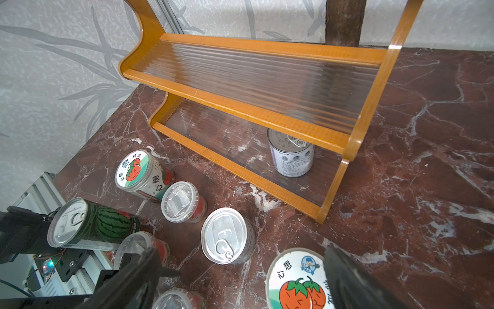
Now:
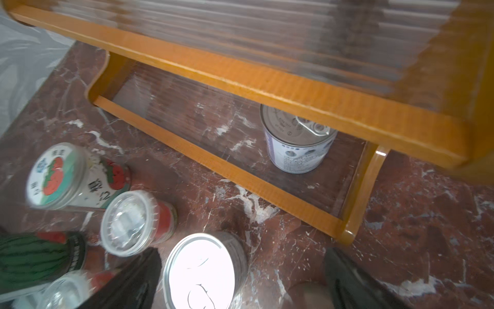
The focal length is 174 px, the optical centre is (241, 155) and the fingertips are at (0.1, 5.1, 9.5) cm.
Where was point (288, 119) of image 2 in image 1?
[283, 138]
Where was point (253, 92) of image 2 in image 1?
[262, 121]
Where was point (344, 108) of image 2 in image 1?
[313, 132]
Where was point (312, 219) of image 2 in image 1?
[301, 206]
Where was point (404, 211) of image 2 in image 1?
[367, 206]
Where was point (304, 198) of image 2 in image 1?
[298, 194]
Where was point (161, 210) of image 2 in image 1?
[199, 196]
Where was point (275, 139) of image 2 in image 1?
[275, 149]
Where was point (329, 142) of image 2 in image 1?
[307, 151]
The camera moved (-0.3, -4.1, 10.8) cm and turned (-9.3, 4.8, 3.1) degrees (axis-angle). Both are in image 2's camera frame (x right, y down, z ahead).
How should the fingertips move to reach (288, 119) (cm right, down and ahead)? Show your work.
In image 1: (283, 138)
Lens distortion: small
Corrected for the turn = (283, 138) rotated by (9.3, -4.8, -3.1) degrees = (267, 107)
Parallax in x = 267 - 288 = -21 px
Pixels from centre = 267 - 241 = 26 px
Depth = (focal length * move right - pixels from centre * move ahead) / parallax = (174 * (-0.3) - 26 * 10.8) / (-21) = (-52.2 - 280.8) / (-21) = -333 / (-21) = 15.9 cm
Right of the camera ≈ 4.3 cm
Down from the camera ≈ -3.1 cm
Offset = (right, down, depth) - fingertips = (4.3, -3.1, 15.9) - (0.1, 5.1, 9.5) = (4.2, -8.2, 6.4) cm
Would closing now pinch that exact spot? no
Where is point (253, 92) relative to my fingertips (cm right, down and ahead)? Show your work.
In image 1: (262, 121)
Lens distortion: small
Corrected for the turn = (262, 121) rotated by (9.3, -4.8, -3.1) degrees = (245, 90)
Parallax in x = 245 - 253 = -8 px, too small to triangulate
Estimated depth ≈ 10.2 cm
Right of the camera ≈ 0.7 cm
Down from the camera ≈ -3.5 cm
Offset = (right, down, depth) - fingertips = (0.7, -3.5, 10.2) - (0.1, 5.1, 9.5) = (0.6, -8.6, 0.7) cm
Would closing now pinch that exact spot? no
